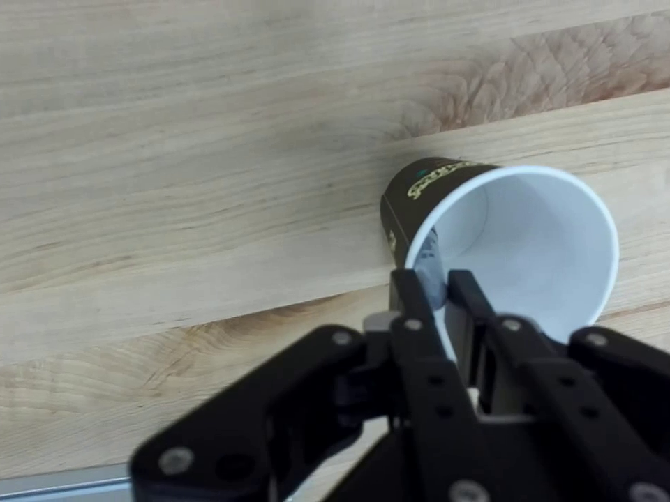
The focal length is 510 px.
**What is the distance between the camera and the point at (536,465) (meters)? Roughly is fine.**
Its depth is about 0.08 meters.

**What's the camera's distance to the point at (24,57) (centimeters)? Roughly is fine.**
25 centimeters or so.

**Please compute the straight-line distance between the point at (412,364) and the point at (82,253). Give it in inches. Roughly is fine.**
About 9 inches apart.

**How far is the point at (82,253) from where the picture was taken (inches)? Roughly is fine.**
About 11 inches.

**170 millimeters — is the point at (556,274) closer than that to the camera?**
no

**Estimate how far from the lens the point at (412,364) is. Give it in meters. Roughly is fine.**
It's about 0.10 meters away.

